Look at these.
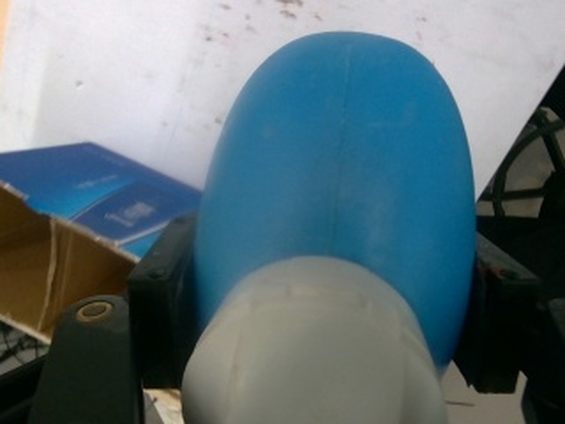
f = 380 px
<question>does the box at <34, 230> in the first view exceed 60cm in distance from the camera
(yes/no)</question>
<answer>no</answer>
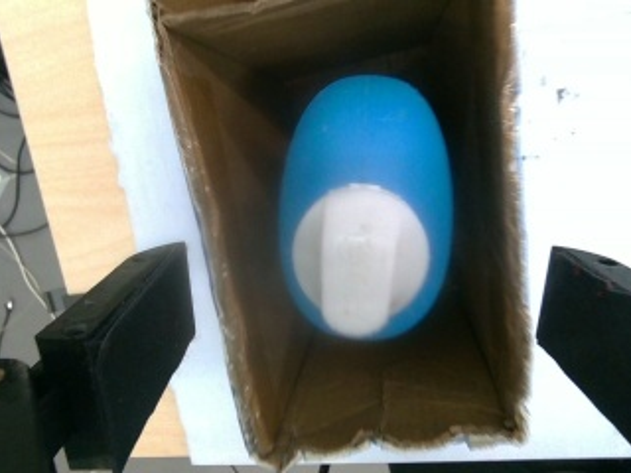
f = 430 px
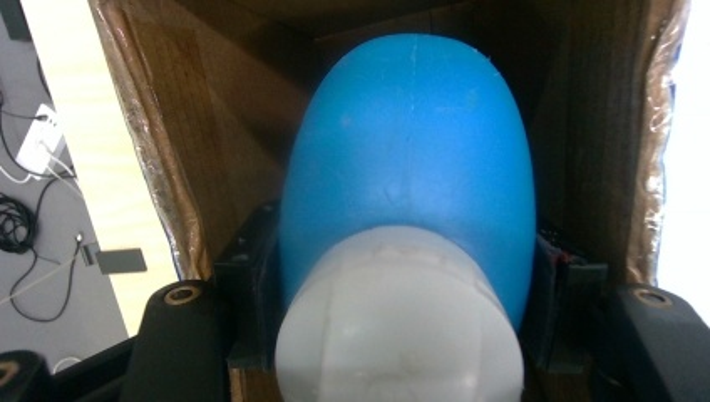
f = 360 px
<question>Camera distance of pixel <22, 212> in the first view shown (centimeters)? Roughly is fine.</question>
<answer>That's 35cm.</answer>
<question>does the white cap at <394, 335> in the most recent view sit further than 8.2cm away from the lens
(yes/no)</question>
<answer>no</answer>
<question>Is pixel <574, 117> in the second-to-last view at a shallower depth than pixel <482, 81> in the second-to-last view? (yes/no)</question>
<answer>no</answer>
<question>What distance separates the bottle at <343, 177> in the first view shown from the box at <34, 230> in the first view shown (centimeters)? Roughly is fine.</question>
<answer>About 40cm apart.</answer>
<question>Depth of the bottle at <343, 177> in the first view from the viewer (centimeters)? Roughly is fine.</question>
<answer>Looks like 7cm.</answer>
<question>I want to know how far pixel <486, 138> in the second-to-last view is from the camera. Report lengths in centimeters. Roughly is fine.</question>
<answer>I'd estimate 13cm.</answer>
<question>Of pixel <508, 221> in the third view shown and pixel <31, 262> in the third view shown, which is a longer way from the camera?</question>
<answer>Pixel <31, 262> in the third view shown sits farther back.</answer>
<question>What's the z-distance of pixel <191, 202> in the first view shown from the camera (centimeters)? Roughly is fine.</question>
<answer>The camera is 36cm from pixel <191, 202> in the first view shown.</answer>
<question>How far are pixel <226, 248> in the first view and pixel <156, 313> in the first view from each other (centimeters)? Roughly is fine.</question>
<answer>About 2cm apart.</answer>
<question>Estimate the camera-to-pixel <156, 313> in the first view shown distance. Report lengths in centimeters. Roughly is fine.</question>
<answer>Maybe 7cm.</answer>
